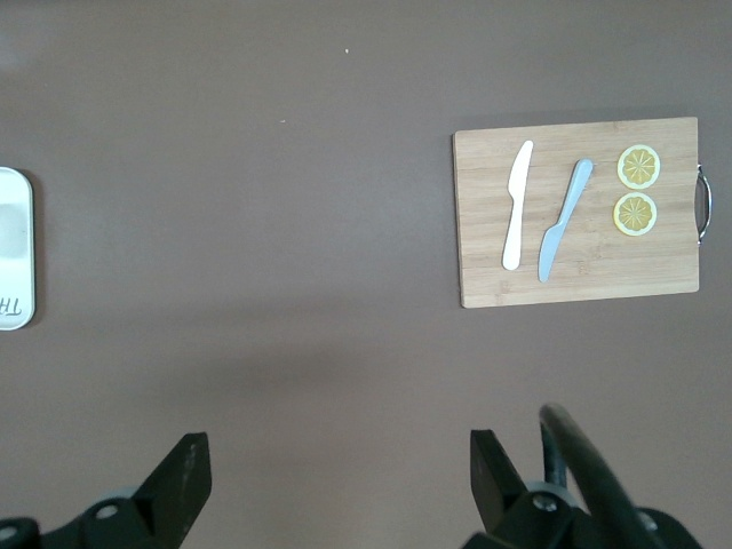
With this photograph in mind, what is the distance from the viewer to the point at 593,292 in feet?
1.988

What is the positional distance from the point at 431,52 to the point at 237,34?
0.853 feet

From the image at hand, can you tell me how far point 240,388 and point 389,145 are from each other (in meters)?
0.392

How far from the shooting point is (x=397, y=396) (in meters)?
0.622

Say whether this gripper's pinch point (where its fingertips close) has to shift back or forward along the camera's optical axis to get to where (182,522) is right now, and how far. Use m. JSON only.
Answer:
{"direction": "back", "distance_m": 0.037}

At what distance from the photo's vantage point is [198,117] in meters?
0.591

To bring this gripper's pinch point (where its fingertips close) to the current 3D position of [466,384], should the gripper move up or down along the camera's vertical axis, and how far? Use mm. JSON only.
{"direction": "down", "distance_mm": 93}

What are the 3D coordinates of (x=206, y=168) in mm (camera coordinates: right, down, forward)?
(-220, -146, 596)

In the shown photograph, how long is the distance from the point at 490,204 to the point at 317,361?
0.320 m

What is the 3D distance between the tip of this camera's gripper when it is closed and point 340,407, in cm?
47.6

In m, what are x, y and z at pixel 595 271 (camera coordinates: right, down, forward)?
(0.310, -0.006, 0.604)

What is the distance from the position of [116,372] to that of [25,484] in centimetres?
20.8

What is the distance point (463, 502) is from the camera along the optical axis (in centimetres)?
63.4

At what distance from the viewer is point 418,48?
589mm

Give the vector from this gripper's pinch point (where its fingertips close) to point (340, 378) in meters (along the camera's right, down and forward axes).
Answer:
(-0.029, 0.082, 0.455)

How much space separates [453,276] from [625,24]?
41.0 centimetres

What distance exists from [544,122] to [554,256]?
18.2 cm

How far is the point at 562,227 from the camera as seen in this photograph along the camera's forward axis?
59.7 centimetres

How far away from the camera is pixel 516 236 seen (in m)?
0.597

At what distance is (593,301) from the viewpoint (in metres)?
0.616

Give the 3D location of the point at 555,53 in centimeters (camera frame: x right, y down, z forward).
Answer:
(25.1, -30.1, 59.2)

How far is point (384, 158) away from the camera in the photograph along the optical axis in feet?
1.963
